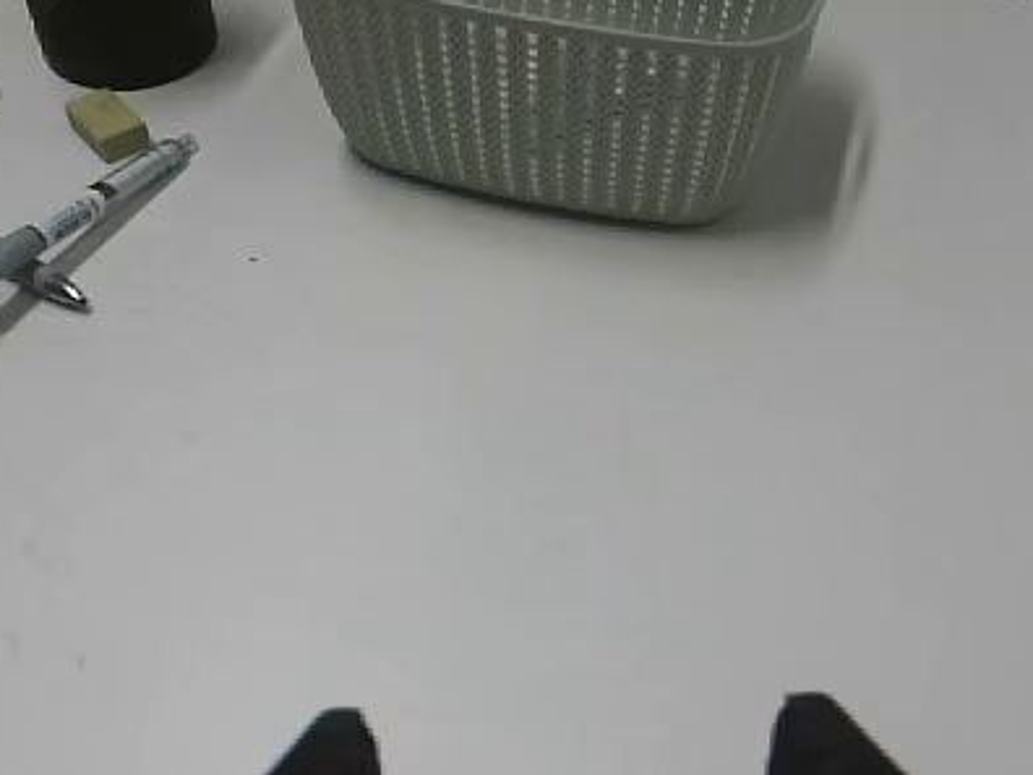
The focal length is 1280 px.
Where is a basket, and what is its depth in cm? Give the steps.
Pixel: (564, 84)
Edge pixels: (322, 88), (791, 88)
Size in the image = 791 - 322 = 469 px
Physical size ≈ 18.7 cm
Distance = focal length * physical size / size in the image = 1280 * 18.7 / 469 = 51.0 cm
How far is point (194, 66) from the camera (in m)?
0.587
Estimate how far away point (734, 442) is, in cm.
45.7
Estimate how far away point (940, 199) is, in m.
0.549
